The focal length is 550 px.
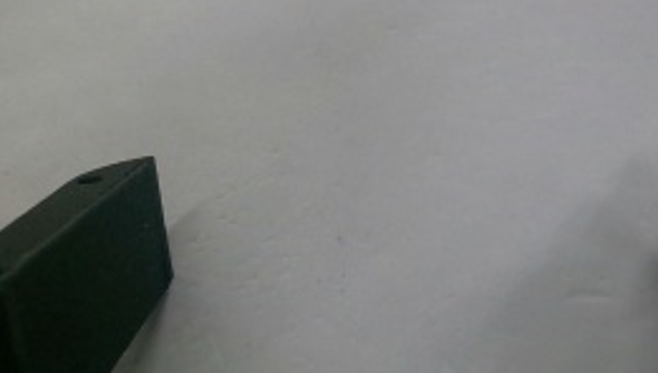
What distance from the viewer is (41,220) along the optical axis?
7.0 centimetres

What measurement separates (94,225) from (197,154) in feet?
0.123

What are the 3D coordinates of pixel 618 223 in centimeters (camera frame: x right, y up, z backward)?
(5.4, -0.7, -9.6)

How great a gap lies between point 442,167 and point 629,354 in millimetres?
46

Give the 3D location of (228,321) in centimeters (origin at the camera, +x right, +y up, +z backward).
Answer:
(-1.7, -2.3, -9.3)

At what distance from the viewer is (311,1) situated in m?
0.124

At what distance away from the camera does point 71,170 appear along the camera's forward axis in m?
0.108

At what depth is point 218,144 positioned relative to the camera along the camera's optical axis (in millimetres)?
109

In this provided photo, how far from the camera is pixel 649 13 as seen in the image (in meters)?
0.117

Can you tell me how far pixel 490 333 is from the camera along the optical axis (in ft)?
0.292

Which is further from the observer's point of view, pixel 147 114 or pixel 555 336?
pixel 147 114

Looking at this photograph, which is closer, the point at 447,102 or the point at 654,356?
the point at 654,356

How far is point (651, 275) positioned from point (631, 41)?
0.054m

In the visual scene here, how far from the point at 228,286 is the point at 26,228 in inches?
1.38

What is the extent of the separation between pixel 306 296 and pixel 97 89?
0.203ft

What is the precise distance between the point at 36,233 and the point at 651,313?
9.3 cm

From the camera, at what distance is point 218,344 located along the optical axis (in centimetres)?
9.2

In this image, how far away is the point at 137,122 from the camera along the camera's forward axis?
0.112 meters

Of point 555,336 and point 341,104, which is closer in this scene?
point 555,336

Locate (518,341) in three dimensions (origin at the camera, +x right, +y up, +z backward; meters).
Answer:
(0.032, -0.026, -0.088)

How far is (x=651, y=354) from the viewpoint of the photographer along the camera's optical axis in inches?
3.35
